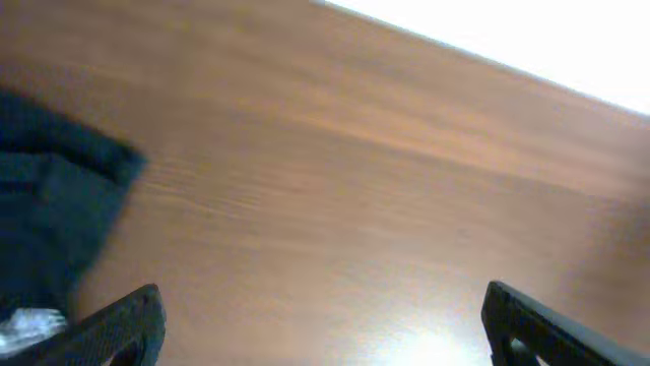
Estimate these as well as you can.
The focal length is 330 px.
<question>How far left or right of the fingertips is the dark blue garment seen at (56, 207)? Give it in centimetres. Count right as positive.</question>
<answer>-21.2</answer>
<question>How far in the gripper's pointing direction does the dark blue garment seen at (56, 207) lie beyond the fingertips? Give it in centimetres.</question>
<answer>15.0</answer>
